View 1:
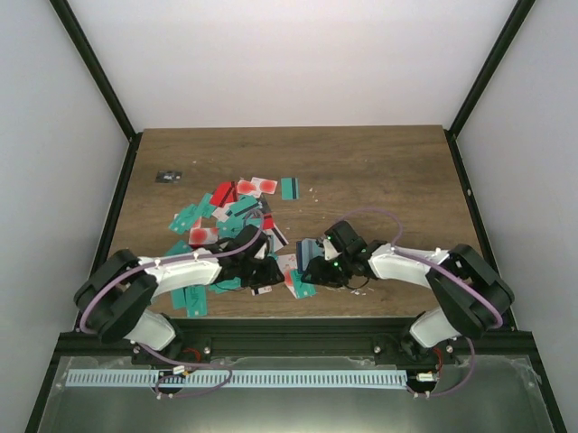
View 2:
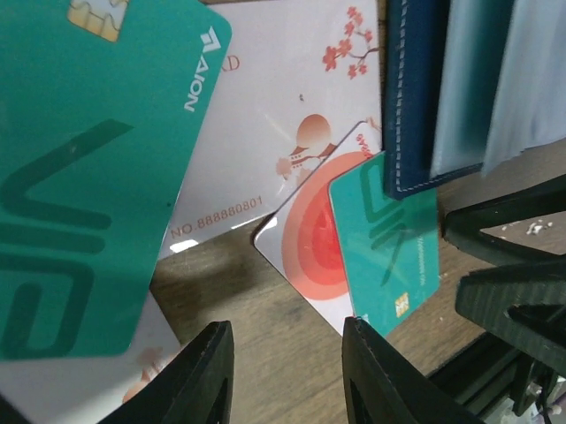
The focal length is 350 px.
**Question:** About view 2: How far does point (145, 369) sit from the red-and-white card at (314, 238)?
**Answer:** approximately 0.063 m

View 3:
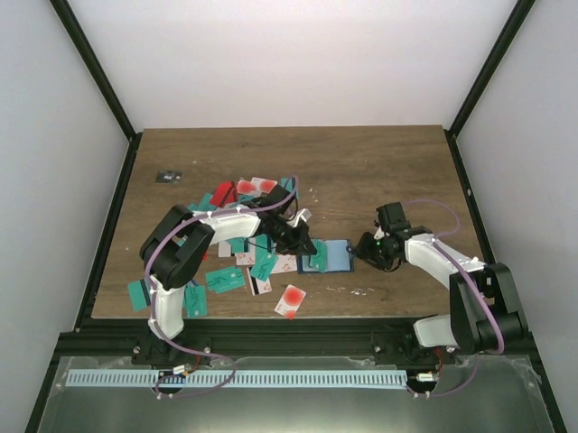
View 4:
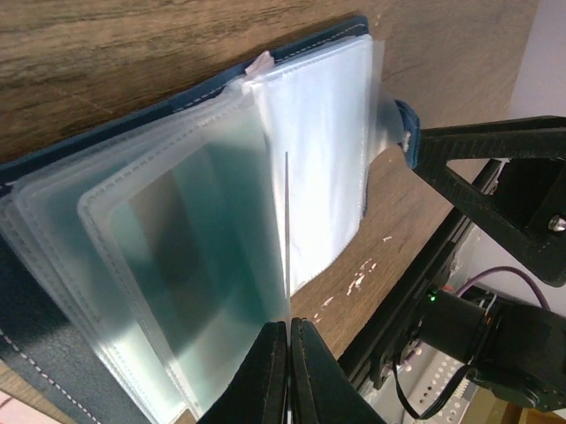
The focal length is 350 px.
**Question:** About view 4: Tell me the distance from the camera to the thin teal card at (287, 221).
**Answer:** approximately 0.133 m

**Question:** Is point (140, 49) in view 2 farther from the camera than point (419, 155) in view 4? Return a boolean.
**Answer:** false

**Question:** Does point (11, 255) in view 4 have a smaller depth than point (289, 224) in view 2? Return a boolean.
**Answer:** true

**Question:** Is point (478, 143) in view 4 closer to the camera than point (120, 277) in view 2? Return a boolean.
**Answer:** false

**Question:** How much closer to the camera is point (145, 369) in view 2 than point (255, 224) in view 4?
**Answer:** 0.023 m

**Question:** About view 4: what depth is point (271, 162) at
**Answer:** approximately 0.115 m

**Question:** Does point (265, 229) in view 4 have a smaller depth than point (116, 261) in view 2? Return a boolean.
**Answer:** false

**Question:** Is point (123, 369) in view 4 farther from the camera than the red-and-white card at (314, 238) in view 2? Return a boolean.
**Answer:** false

